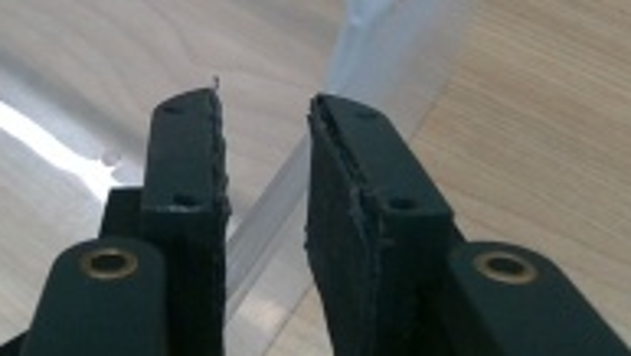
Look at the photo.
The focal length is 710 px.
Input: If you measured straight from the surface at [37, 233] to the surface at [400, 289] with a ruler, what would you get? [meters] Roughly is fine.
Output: 0.16 m
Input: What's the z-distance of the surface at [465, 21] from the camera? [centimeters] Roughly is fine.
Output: 25 cm
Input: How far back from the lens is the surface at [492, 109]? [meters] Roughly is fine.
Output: 0.24 m
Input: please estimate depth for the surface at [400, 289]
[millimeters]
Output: 79 mm
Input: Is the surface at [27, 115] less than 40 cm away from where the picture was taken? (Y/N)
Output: Y
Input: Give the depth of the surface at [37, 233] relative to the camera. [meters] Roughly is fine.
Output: 0.21 m
